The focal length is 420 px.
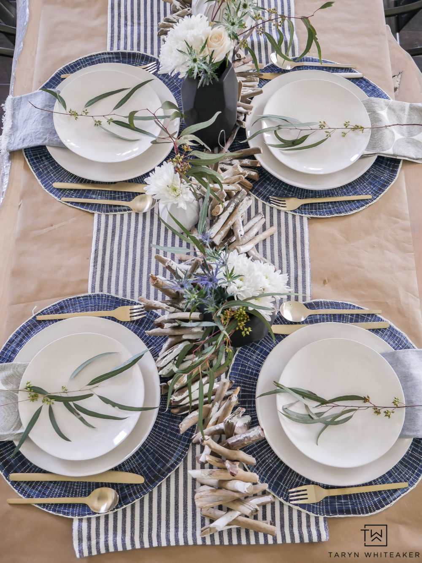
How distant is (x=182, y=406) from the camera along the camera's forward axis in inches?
33.4

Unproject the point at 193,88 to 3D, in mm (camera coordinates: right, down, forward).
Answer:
(-37, -402, 885)

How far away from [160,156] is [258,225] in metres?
0.30

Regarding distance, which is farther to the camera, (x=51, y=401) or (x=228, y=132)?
(x=228, y=132)

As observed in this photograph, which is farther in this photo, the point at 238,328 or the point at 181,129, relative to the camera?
the point at 181,129

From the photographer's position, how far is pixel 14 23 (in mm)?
1632

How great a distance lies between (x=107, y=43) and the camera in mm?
1182

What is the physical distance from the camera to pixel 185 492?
0.86 meters

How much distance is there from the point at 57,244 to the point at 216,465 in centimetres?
62

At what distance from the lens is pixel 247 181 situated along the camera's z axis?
99 centimetres

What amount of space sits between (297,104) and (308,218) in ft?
0.98

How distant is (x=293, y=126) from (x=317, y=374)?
1.95 feet

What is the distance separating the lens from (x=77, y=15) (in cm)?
121

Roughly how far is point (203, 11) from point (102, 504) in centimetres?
111

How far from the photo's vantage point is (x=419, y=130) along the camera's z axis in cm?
110

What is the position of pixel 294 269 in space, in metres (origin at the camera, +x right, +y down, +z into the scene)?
(0.20, -0.03, 1.02)

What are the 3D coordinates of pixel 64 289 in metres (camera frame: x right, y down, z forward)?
(-0.34, 0.02, 0.99)

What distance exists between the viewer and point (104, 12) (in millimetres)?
1214

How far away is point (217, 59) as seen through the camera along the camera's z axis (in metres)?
0.83

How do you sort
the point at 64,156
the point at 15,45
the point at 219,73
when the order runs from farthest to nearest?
the point at 15,45 > the point at 64,156 > the point at 219,73

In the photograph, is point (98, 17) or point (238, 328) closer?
point (238, 328)

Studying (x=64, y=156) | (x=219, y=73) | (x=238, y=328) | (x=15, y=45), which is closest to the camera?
(x=238, y=328)

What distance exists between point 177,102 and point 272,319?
64cm
